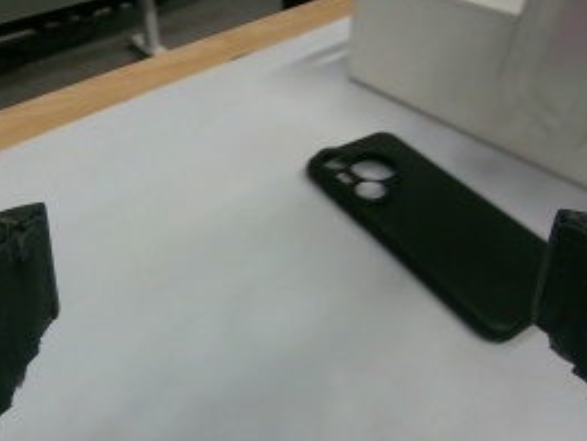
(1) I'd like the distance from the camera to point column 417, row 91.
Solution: 0.387 m
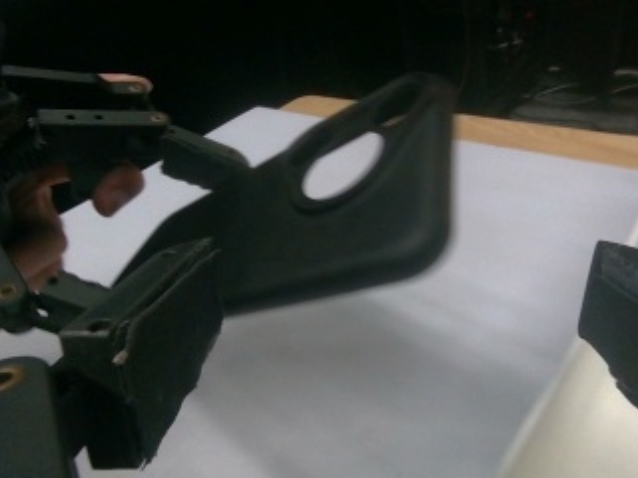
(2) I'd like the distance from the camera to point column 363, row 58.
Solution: 1.551 m
